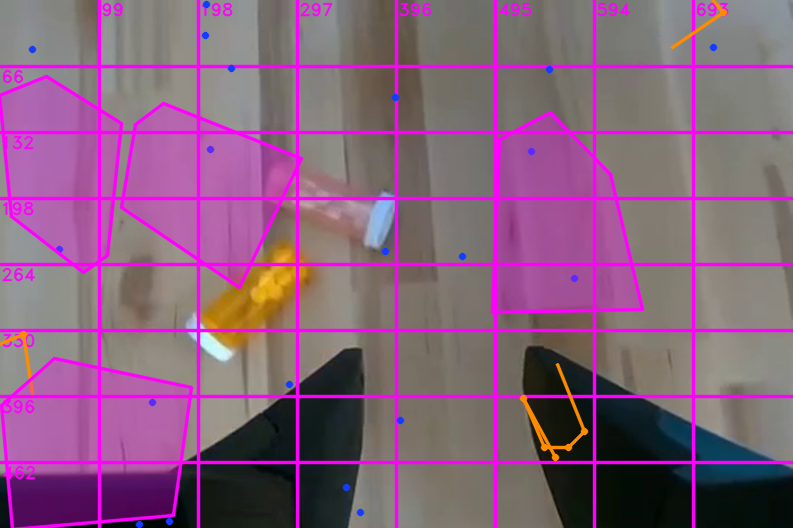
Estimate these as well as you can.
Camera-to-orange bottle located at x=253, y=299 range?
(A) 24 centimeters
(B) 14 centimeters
(A) 24 centimeters
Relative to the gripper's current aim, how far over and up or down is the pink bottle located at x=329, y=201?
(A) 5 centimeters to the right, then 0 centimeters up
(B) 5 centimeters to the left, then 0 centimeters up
(B) 5 centimeters to the left, then 0 centimeters up
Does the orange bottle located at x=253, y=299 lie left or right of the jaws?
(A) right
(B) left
(B) left
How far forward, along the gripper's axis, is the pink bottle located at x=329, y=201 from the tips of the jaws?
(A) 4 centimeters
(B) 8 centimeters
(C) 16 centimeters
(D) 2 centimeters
(C) 16 centimeters
